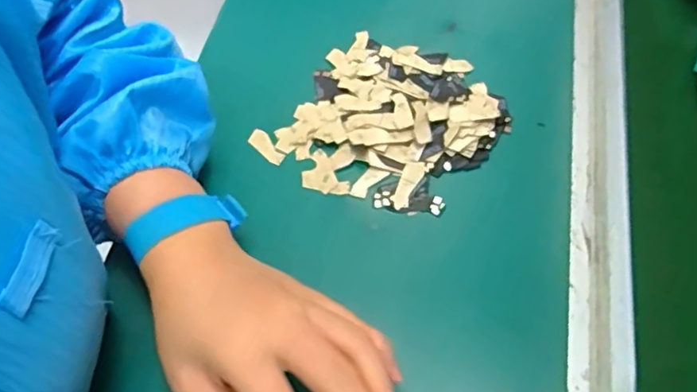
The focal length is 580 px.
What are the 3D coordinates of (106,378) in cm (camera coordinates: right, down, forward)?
(-15.5, 11.6, 36.7)

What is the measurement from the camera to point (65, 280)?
254 mm

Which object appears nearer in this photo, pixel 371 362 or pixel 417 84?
pixel 371 362

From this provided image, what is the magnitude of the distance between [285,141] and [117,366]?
7.53 inches

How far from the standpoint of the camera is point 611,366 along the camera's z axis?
33.1 cm

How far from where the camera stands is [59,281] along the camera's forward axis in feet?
0.823

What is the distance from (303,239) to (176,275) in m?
0.116

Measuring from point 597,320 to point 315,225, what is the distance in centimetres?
18.7

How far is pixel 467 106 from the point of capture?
0.429m

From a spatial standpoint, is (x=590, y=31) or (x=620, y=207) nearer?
(x=620, y=207)

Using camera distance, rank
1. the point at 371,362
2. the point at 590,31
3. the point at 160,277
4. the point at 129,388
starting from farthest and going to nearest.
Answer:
1. the point at 590,31
2. the point at 129,388
3. the point at 160,277
4. the point at 371,362

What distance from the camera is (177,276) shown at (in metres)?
0.306

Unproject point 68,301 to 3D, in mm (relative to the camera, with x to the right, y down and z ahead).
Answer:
(-124, 47, 255)

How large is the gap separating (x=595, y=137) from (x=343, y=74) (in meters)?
0.192

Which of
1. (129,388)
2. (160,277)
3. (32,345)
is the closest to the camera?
(32,345)

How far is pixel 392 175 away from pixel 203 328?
182 millimetres

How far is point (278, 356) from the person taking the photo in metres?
0.271

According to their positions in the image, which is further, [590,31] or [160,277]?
[590,31]

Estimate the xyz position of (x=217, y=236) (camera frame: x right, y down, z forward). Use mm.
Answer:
(-74, 23, 327)

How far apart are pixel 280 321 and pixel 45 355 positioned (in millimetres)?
101

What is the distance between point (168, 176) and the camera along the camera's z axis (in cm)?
34.4

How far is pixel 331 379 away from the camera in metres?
0.262

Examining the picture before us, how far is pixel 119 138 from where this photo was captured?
0.333 m
